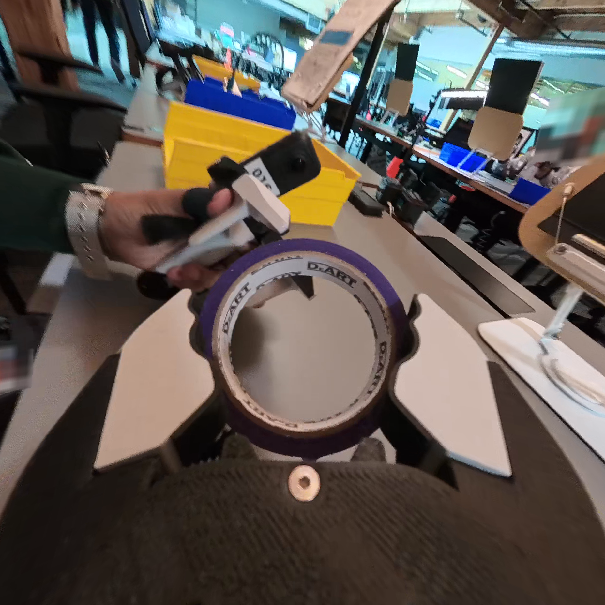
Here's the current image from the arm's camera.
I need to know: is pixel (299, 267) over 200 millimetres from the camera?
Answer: No.
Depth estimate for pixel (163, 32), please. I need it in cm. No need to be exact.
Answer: Around 382 centimetres.
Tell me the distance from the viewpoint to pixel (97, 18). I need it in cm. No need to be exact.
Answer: Around 348 centimetres.
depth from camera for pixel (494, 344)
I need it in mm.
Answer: Around 358 millimetres.
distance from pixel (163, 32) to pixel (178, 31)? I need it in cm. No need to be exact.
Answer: Around 47 centimetres.
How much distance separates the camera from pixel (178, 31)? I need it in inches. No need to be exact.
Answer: Around 163 inches.
